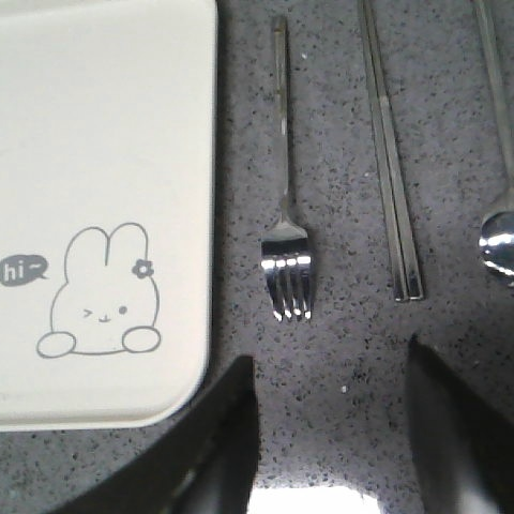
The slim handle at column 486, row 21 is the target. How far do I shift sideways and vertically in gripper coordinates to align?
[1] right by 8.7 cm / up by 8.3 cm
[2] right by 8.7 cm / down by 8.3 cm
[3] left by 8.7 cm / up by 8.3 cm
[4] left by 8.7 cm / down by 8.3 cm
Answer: 1
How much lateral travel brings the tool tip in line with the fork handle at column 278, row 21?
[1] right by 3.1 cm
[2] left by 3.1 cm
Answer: 2
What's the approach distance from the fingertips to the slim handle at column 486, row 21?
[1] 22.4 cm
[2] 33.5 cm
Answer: 1
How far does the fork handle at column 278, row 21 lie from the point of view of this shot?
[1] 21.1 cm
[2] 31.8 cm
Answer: 2
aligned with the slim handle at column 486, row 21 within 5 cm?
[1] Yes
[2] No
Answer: 2
